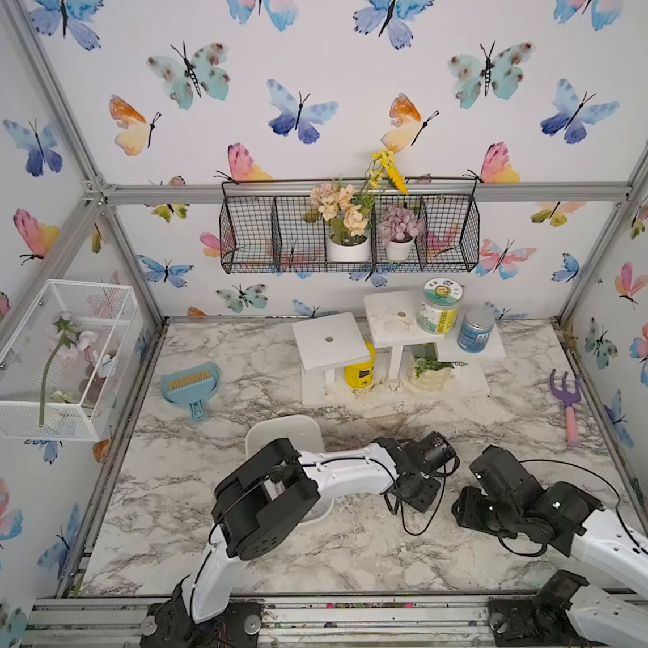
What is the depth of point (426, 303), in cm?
84.1
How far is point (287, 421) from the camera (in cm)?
95.1
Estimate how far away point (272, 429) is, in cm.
93.7
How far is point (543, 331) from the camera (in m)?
1.221
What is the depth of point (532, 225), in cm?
104.2
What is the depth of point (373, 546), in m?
0.846
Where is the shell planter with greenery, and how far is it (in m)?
(427, 373), 0.999 m
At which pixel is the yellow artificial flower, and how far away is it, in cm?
(385, 158), 82.8 cm
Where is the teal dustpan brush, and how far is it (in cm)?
(184, 388), 105.9 cm
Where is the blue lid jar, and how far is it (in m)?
(473, 334), 0.908 m
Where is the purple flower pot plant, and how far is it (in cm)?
(398, 227), 91.2 cm
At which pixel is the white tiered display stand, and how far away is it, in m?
(381, 348), 0.885 m
